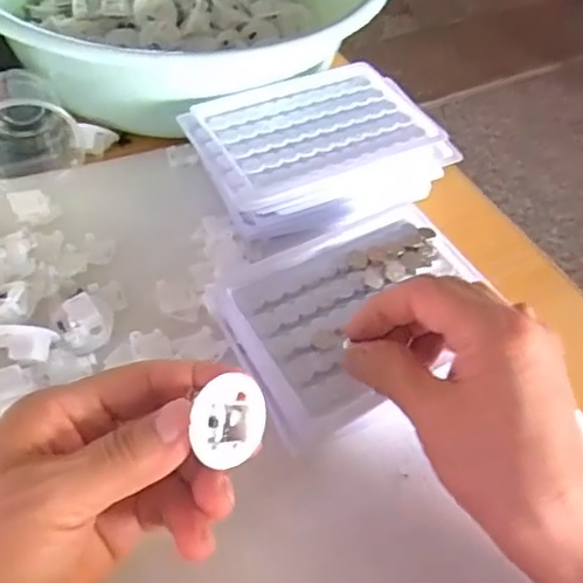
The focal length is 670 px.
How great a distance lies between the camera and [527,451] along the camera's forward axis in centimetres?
23.3

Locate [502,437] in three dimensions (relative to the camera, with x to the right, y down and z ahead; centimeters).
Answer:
(7.4, 5.1, 23.6)

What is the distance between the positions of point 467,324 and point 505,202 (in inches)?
51.08

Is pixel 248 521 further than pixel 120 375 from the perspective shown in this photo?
Yes

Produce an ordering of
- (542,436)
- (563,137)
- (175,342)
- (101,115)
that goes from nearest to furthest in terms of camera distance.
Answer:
(542,436), (175,342), (101,115), (563,137)

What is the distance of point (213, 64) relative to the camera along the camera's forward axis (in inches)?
18.19

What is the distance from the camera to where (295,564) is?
310mm

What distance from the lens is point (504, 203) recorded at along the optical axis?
1.478m

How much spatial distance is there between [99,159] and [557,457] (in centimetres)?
34.8

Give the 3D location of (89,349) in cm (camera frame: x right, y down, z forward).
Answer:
(-10.5, 3.0, 34.6)

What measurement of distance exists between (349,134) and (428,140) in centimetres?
4.8

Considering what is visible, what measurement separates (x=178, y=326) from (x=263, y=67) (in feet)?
0.685

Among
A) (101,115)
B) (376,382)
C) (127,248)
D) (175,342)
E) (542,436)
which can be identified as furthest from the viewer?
(101,115)

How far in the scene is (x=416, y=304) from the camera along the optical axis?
0.272 metres

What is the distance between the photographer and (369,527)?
1.026 ft

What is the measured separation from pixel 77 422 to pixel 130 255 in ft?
0.561

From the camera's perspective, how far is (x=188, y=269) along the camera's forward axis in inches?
15.33

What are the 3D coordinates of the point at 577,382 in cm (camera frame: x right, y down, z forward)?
(18.3, 5.8, 43.1)

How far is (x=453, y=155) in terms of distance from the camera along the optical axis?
431 mm

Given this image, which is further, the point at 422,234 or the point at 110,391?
the point at 422,234

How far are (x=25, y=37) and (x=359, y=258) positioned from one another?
24.3 centimetres

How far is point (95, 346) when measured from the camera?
0.348 m

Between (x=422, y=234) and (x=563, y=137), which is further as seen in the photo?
(x=563, y=137)
